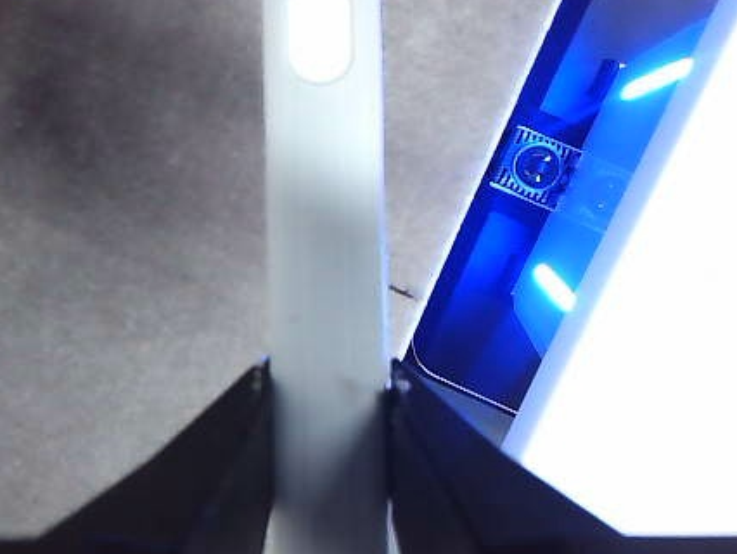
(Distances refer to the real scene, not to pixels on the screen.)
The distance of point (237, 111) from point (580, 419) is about 5.9 inches.
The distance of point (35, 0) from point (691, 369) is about 9.4 inches.
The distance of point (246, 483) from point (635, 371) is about 7.5 inches.
